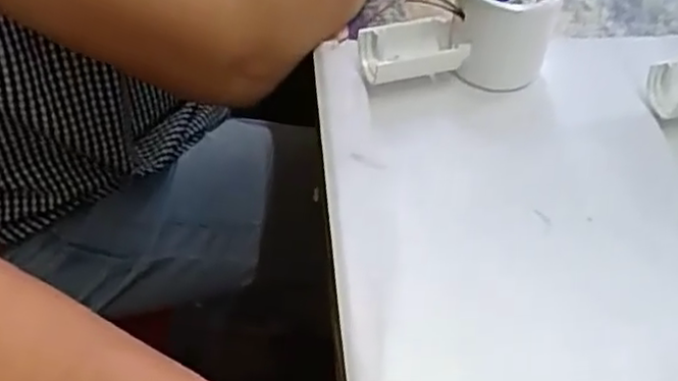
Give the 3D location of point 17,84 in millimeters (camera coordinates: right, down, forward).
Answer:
(-202, -67, 455)

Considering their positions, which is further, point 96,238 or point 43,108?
point 96,238

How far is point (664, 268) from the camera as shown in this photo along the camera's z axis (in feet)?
1.101

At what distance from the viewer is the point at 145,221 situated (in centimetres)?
57.5

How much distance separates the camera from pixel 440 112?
408mm

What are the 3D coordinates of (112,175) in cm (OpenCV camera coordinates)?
(-17.5, -1.1, 55.3)

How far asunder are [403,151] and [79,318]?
7.36 inches

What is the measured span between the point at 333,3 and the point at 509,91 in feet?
0.383

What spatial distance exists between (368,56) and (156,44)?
0.120 meters

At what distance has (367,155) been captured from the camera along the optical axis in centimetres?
38.2

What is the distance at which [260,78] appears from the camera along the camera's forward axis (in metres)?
0.423

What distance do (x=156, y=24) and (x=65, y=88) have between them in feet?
0.441

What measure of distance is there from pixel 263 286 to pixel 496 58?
0.308 meters

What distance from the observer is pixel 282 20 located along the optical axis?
16.07 inches

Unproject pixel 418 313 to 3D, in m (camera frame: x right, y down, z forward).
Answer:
(0.040, 0.062, 0.351)

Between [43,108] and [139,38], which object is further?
[43,108]

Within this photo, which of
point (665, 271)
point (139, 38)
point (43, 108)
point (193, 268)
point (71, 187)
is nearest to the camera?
point (665, 271)

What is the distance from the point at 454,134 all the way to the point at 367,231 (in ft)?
0.259

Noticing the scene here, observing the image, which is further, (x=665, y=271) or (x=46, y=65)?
(x=46, y=65)

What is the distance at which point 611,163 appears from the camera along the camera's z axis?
0.379 metres

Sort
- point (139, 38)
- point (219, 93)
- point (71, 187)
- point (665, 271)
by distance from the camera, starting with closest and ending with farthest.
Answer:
point (665, 271) < point (139, 38) < point (219, 93) < point (71, 187)

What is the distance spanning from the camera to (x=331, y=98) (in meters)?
0.404

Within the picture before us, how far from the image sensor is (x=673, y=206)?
0.359 meters
